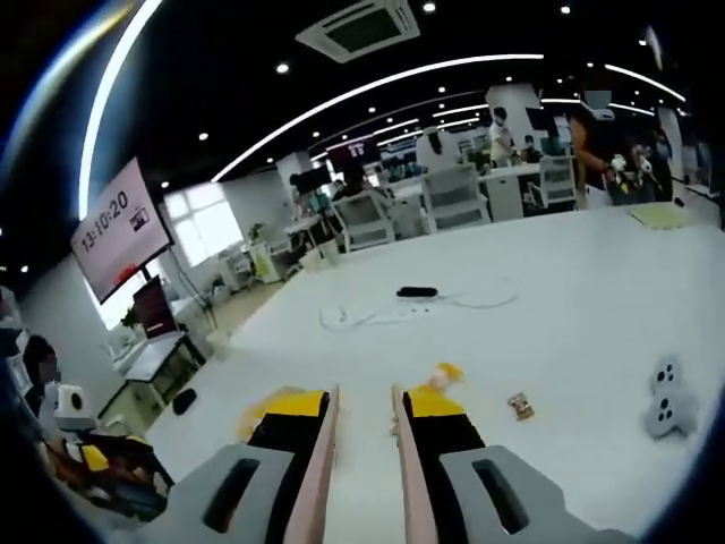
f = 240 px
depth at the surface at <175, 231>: 356.8 cm
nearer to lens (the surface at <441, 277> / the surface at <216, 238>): The surface at <441, 277>
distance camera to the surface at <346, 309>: 69.3 cm
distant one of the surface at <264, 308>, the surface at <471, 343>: The surface at <264, 308>
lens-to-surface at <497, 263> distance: 62.6 cm
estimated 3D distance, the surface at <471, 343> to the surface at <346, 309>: 38.5 cm
